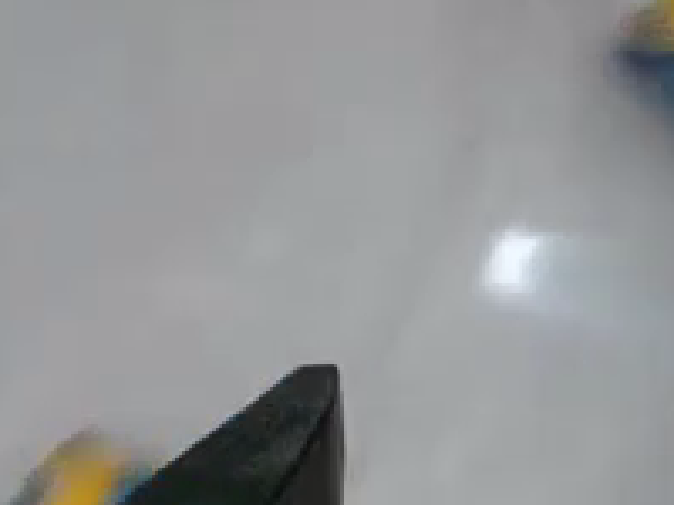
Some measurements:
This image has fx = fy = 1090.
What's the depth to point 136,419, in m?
roughly 0.386 m
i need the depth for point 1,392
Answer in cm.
roughly 40.0 cm
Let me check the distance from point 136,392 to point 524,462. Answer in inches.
roughly 5.4 in
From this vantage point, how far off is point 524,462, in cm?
roughly 35.3 cm
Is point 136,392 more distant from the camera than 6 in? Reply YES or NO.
YES
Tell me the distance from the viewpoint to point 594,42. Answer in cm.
roughly 44.6 cm
